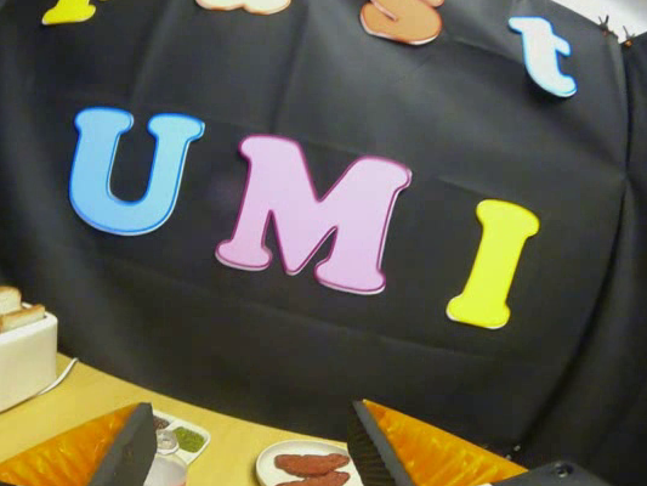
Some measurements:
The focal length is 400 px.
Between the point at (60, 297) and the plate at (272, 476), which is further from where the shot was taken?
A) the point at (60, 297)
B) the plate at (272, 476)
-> A)
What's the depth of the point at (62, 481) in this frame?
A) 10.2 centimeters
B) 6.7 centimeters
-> B)
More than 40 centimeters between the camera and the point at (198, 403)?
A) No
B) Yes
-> B)
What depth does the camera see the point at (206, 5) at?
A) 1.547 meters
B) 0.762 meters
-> B)
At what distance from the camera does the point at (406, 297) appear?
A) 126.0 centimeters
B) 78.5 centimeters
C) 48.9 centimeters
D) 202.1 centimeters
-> B)
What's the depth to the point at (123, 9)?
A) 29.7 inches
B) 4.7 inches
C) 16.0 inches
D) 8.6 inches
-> A)
